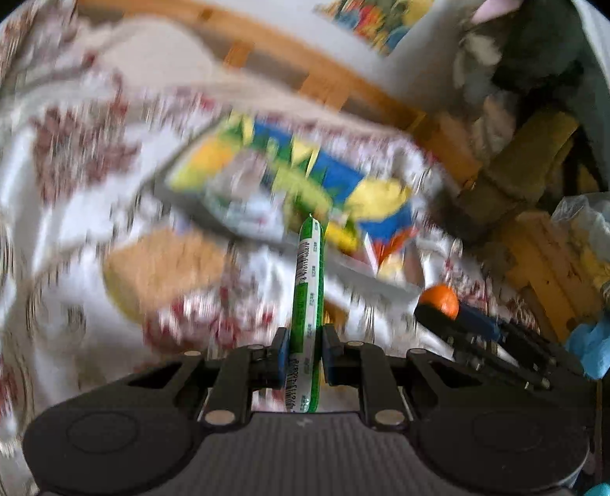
[request] From the camera, how far is the green stick at (x=308, y=288)? Tell me briefly.
[reply] I'd say 146 mm.
[request] What's farther from the viewpoint: the surface at (x=151, y=280) or the surface at (x=153, y=150)? Tell me briefly.
[reply] The surface at (x=153, y=150) is further away.
[request] How far does the surface at (x=357, y=95) lie from the point of view of this shot? Tell me briefly.
[reply] Maybe 636 mm.
[request] What distance separates the surface at (x=340, y=436) from the camera? Tell me briefly.
[reply] Maybe 52 mm.
[request] For this image, determine the depth of the surface at (x=134, y=186). Tell me briefly.
[reply] Roughly 279 mm.
